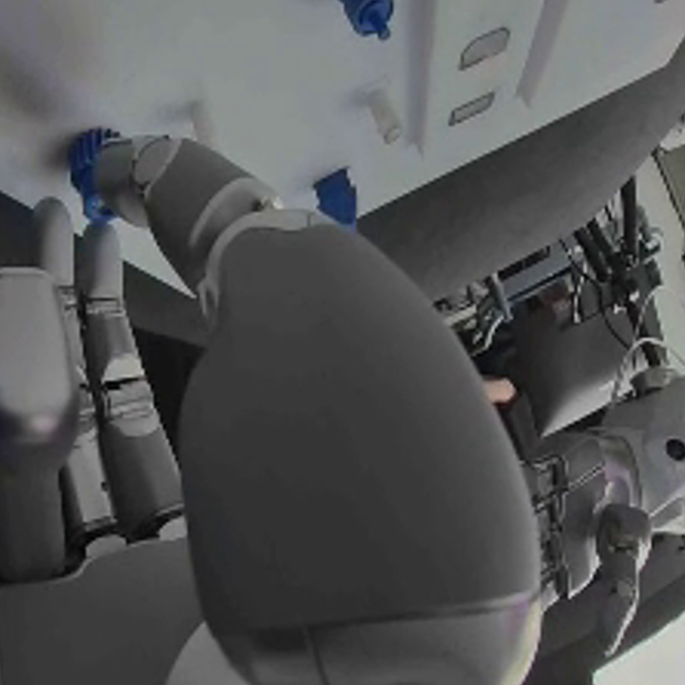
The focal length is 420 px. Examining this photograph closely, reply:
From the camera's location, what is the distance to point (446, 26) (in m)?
0.133

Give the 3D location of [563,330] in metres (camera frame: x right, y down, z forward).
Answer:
(0.846, -0.022, 1.523)

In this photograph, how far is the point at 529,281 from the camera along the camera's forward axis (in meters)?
1.447

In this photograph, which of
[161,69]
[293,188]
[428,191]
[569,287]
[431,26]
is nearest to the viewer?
[161,69]

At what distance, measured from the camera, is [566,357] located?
1.519 m

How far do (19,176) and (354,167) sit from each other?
0.155 metres

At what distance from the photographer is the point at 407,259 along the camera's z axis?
414 millimetres

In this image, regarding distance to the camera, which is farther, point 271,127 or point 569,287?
point 569,287

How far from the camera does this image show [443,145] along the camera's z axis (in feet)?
0.719

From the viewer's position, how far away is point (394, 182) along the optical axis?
0.800 ft

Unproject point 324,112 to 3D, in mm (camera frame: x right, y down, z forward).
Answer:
(-4, -74, 158)

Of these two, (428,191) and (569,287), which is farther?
(569,287)

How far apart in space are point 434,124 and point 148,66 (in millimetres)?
135

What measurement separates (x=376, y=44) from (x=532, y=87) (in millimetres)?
109

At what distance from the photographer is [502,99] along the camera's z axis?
202 millimetres

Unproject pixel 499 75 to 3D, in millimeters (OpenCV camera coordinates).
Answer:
(78, -93, 174)

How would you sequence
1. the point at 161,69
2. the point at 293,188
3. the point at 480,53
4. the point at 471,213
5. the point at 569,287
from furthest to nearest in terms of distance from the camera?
the point at 569,287, the point at 471,213, the point at 293,188, the point at 480,53, the point at 161,69

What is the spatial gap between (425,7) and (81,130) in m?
0.121

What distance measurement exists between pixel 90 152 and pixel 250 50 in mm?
58

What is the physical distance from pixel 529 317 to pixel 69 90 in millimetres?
1775

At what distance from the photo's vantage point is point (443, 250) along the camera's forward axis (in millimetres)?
435

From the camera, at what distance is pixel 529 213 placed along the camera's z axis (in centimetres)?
45.7
